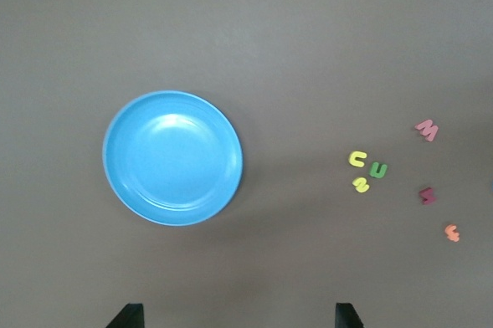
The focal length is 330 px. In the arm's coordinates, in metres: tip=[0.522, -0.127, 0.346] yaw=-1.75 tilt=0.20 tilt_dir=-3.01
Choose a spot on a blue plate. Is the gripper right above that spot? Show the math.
Blue plate: pixel (172, 151)
Where the gripper would land: (240, 169)
Error right in the picture ≈ -0.101 m
Error up in the picture ≈ 0.026 m
Picture right, in the arm's axes = (cos(yaw), sin(yaw)) = (cos(-1.75), sin(-1.75)) = (-0.178, -0.984)
Picture up, in the arm's axes = (-sin(yaw), cos(yaw)) = (0.984, -0.178)
Move = error right × picture right + error up × picture up = -0.101 × (-0.178, -0.984) + 0.026 × (0.984, -0.178) = (0.044, 0.095) m
Target = tip + move = (0.522, -0.127) + (0.044, 0.095) = (0.566, -0.032) m
Distance to move = √(0.044² + 0.095²) = 0.105 m
Lined up (within 0.02 m)? 0.105 ≥ 0.02, so no
